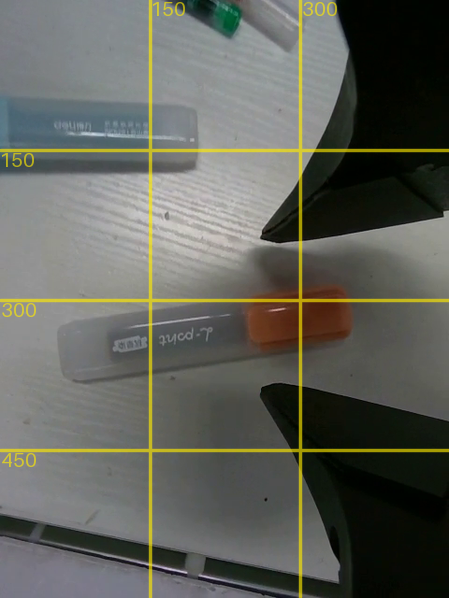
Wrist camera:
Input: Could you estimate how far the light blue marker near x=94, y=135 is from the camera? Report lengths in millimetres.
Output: ~145 millimeters
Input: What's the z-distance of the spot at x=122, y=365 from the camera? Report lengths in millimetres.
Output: ~143 millimeters
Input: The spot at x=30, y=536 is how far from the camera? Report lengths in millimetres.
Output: ~141 millimeters
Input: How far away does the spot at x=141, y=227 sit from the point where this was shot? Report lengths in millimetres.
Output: ~156 millimeters
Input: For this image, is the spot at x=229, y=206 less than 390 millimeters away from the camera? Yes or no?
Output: yes
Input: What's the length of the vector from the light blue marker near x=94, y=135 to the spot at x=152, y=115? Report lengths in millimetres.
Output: ~25 millimeters
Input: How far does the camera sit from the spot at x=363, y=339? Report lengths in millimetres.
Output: ~163 millimeters
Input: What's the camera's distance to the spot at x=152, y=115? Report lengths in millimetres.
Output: ~151 millimeters
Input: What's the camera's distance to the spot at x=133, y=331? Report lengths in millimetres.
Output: ~144 millimeters
